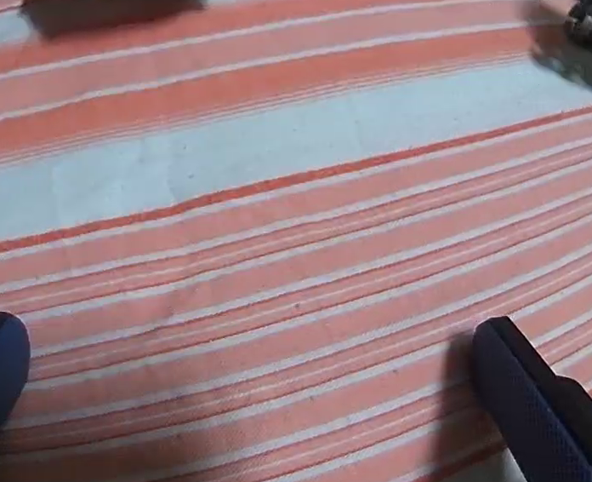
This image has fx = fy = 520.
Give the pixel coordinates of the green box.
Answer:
Not in this picture.
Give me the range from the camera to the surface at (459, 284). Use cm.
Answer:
Roughly 12.9 cm.
